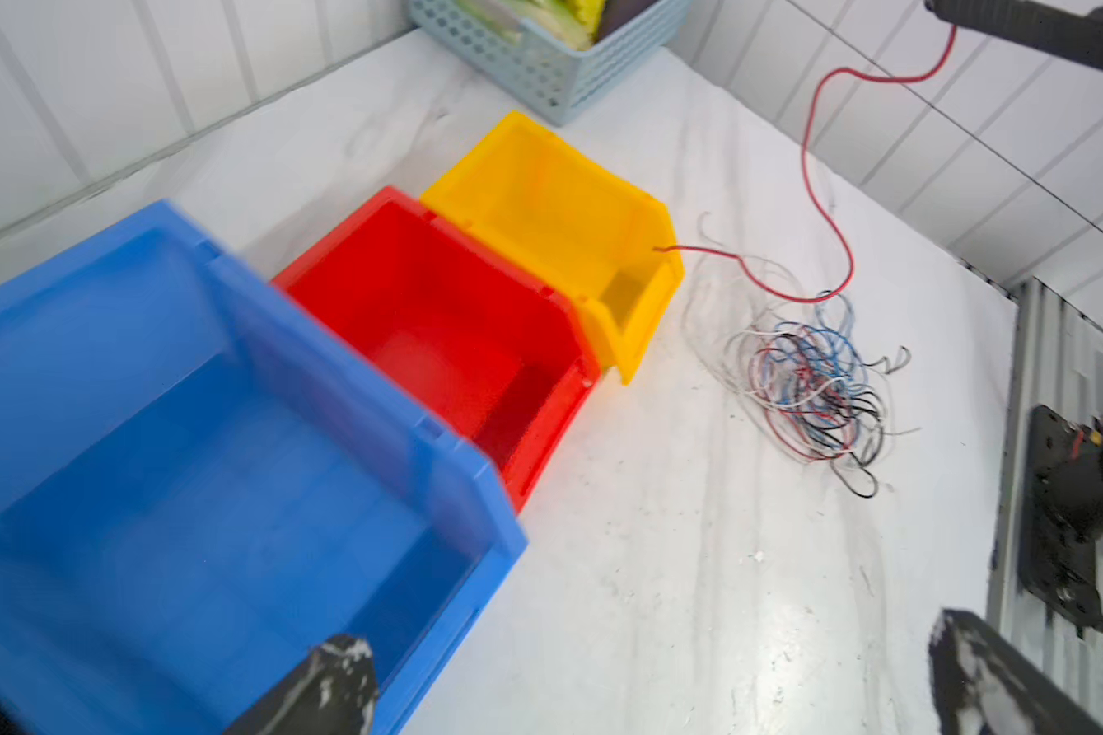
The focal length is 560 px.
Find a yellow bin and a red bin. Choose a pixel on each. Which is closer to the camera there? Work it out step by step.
Yellow bin: at (577, 226), depth ≈ 46.1 cm
Red bin: at (451, 319), depth ≈ 40.4 cm
Compare the depths: 40.4 < 46.1
Closer to the camera: red bin
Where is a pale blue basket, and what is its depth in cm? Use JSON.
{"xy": [554, 78], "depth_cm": 49.9}
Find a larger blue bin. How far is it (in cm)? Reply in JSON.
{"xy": [142, 490], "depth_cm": 30.0}
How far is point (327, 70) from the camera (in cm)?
48.5
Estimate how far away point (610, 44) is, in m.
0.519
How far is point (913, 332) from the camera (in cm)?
57.3
